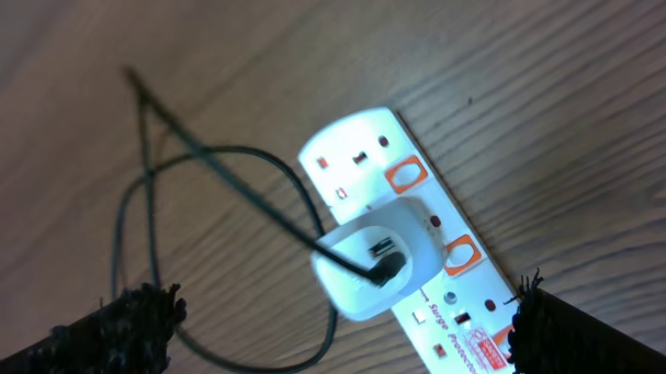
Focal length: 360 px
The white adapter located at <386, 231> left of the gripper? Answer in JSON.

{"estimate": false}

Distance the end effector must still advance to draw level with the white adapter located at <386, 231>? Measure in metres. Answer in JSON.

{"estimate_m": 0.079}

